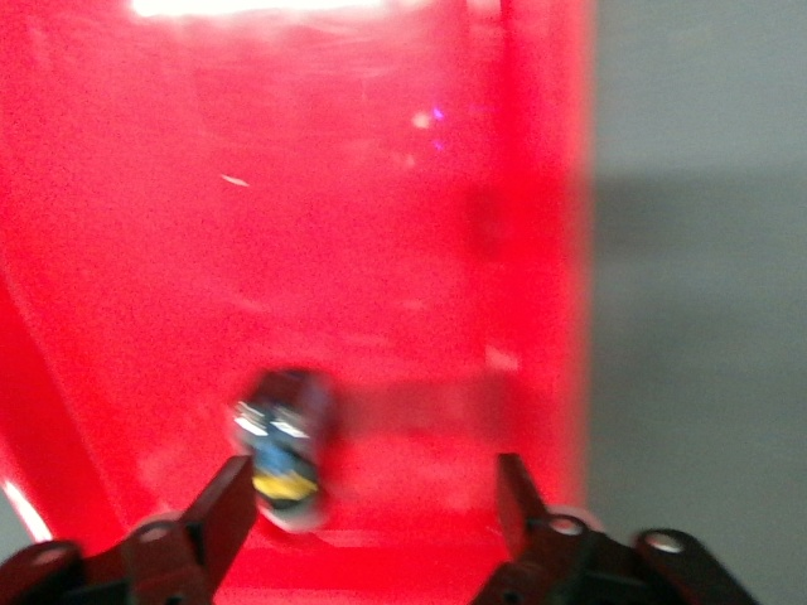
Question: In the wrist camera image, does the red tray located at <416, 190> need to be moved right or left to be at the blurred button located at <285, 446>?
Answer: left

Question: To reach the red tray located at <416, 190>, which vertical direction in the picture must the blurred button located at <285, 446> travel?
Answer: up

